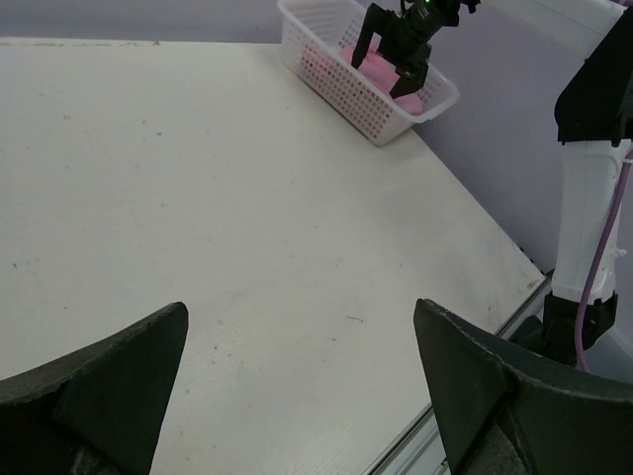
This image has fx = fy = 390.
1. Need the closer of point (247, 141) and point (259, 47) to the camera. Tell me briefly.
Point (247, 141) is closer.
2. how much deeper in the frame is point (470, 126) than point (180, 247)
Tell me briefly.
Roughly 374 mm.
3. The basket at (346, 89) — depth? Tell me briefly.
702 mm or so.
